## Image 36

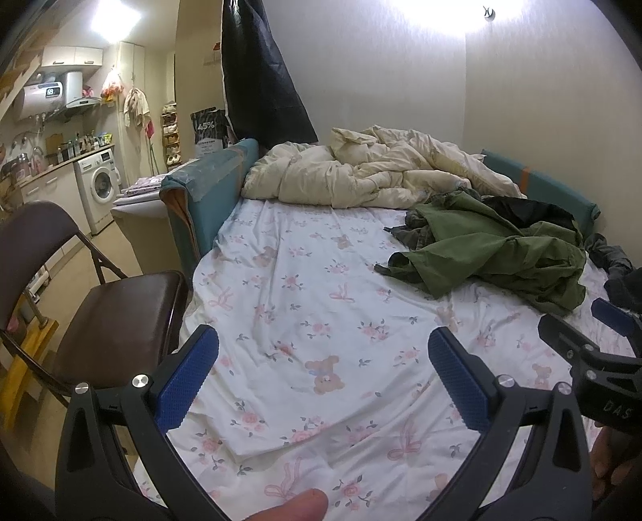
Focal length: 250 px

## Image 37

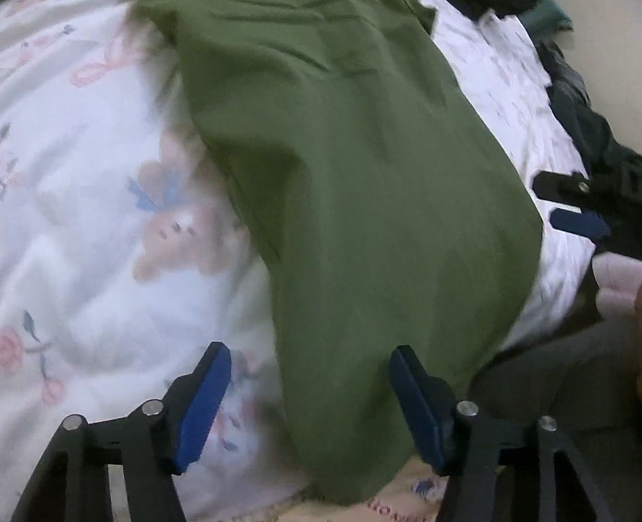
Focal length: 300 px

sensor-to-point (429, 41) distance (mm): 173
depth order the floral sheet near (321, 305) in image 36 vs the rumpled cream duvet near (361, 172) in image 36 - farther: rumpled cream duvet
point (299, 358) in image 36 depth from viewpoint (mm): 351
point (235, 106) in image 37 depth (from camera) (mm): 110
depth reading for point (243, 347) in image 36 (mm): 357
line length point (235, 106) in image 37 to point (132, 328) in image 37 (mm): 100
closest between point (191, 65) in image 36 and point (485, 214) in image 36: point (485, 214) in image 36
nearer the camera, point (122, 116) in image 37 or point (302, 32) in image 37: point (122, 116) in image 37
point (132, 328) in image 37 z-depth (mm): 97
